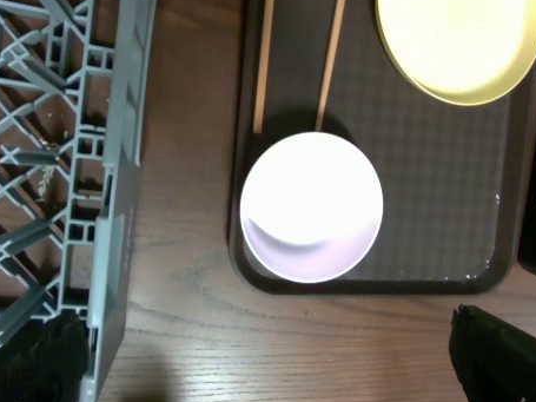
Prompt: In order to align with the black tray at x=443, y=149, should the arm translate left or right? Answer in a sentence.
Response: With the gripper as reference, the black tray at x=443, y=149 sits to the right.

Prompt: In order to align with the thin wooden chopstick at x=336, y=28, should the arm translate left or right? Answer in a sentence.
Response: With the gripper as reference, the thin wooden chopstick at x=336, y=28 sits to the right.

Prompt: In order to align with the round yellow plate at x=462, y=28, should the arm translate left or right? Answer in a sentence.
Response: With the gripper as reference, the round yellow plate at x=462, y=28 sits to the right.

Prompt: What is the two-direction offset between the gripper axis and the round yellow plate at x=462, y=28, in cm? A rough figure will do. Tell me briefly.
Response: Move 20 cm to the right and 5 cm up.

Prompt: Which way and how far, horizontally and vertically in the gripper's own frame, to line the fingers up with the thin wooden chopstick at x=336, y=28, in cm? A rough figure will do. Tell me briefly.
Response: You'd move 7 cm to the right and 6 cm up.

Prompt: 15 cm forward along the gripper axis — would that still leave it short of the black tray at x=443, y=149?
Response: Yes

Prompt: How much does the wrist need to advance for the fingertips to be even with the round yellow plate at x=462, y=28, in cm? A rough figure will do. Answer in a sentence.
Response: The approach depth from the fingertips to the round yellow plate at x=462, y=28 is about 34 cm.

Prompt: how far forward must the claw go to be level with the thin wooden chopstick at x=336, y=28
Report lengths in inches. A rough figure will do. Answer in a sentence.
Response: Projected onto the approach axis, the distance from the fingertips to the thin wooden chopstick at x=336, y=28 comes to 12 in.

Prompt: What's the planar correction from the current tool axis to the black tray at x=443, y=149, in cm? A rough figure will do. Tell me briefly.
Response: You'd move 18 cm to the right and 5 cm down.

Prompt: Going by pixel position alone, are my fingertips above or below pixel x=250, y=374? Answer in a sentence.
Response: The fingertips appear above pixel x=250, y=374 in the 2D image.

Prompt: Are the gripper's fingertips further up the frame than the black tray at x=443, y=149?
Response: No.

